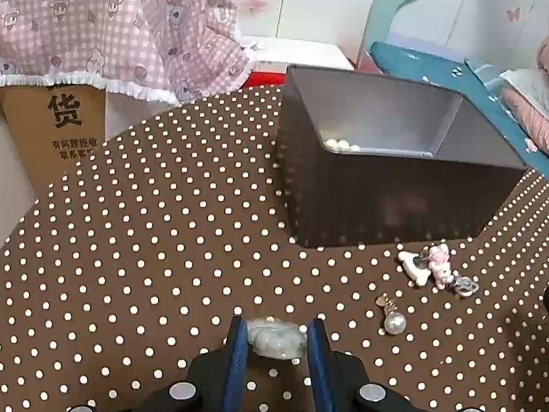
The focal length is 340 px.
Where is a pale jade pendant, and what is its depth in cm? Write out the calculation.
Position in the image: (276, 339)
Opposite edges: (275, 359), (277, 320)
Size in the image = sqrt((277 - 275)^2 + (359 - 320)^2) = 39 px
Actual size ≈ 1.5 cm
Distance = focal length * actual size / size in the image = 340 * 1.5 / 39 = 13.1 cm
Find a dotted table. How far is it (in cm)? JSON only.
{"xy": [123, 263], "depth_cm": 16.8}
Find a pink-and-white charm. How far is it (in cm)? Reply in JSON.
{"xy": [436, 266], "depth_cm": 18.0}
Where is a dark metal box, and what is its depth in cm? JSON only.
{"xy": [386, 176], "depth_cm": 15.2}
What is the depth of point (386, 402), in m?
0.07
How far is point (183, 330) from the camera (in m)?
0.15
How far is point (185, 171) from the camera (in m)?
0.22
